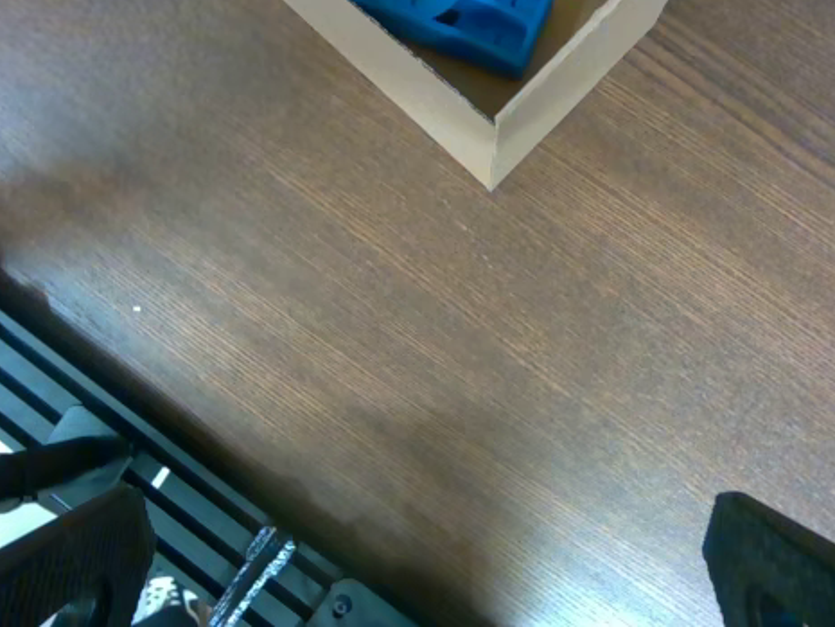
Tell me the up/down offset of the box seen at (485, 132) relative to the end effector's line of sight in the wrist image. Tell me briefly.
=> 1.3 inches up.
Lateral shift needed to align the end effector with the box seen at (485, 132)? Tell me briefly.
=> About 0.9 inches to the right.
Ignoring left-right and up-down, how far ahead of the fingers along the gripper's axis is the box seen at (485, 132)? Tell me briefly.
=> Close to 7.5 inches.
